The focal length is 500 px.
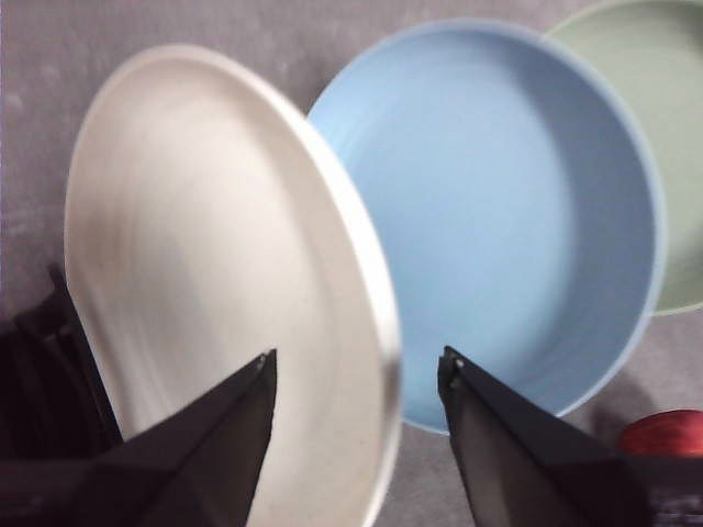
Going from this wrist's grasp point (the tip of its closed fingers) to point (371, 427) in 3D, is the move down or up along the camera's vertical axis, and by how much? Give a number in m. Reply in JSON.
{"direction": "down", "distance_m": 0.021}

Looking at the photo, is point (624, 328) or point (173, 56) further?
point (624, 328)

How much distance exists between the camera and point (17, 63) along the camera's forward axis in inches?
13.14

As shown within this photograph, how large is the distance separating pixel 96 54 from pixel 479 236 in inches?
11.81

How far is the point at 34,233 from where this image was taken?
0.294 metres

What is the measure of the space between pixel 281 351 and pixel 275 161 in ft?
0.234

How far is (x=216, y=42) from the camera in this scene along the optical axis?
0.393 m

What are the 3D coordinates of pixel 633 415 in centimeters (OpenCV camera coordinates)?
(20.2, 11.2, 37.0)

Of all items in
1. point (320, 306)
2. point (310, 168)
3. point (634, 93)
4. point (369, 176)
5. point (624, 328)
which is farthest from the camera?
point (634, 93)

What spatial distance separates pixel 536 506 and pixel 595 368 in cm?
14.5

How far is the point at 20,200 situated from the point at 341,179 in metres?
0.251

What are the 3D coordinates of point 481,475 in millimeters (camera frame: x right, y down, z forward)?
(25, 43, 103)

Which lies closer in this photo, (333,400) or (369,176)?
(333,400)

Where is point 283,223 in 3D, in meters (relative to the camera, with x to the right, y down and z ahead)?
(-0.027, -0.015, 0.180)

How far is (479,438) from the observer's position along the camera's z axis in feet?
0.335

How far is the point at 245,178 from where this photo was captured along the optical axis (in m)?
0.185

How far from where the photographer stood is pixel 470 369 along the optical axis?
0.115 metres

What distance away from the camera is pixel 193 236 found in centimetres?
21.0

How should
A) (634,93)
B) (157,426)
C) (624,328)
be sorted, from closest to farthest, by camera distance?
1. (157,426)
2. (624,328)
3. (634,93)

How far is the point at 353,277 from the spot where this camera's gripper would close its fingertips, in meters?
0.033

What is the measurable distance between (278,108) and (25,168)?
0.246 meters

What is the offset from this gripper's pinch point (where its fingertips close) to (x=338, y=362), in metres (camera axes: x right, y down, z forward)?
(-0.007, 0.006, 0.035)

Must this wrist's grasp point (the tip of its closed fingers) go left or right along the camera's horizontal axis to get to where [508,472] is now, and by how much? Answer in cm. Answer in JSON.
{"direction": "right", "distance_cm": 2.6}

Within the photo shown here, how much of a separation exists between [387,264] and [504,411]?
194 millimetres

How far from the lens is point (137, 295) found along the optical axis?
0.237 meters

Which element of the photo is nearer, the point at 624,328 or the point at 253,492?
the point at 253,492

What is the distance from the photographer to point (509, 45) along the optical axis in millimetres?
222
